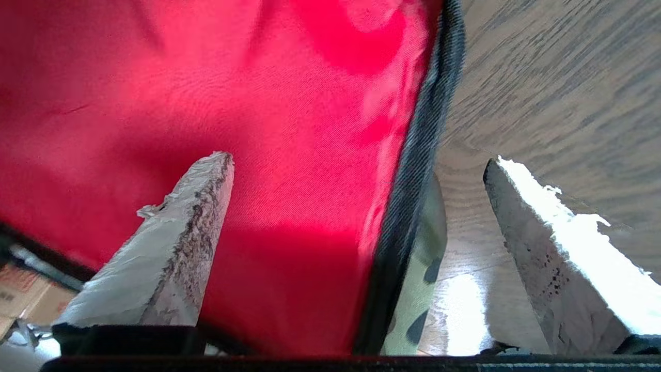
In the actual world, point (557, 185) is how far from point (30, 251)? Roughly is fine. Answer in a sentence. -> That's roughly 35 centimeters.
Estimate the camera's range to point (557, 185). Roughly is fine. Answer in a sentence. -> It's about 20 centimeters away.
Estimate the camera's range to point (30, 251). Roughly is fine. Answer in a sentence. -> The camera is 23 centimeters from point (30, 251).
